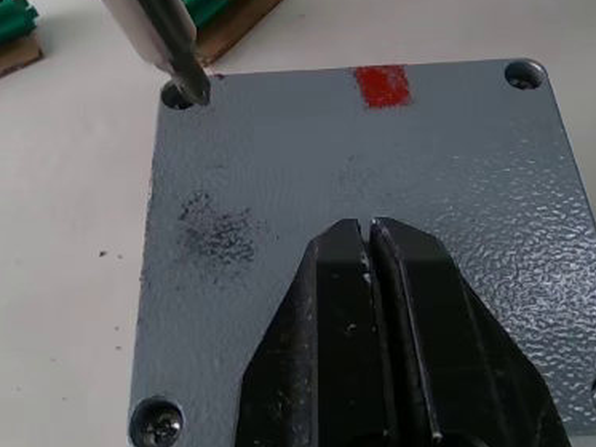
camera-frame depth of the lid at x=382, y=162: 4.5 in
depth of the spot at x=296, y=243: 4.3 in
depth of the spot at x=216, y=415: 3.7 in
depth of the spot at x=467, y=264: 4.0 in
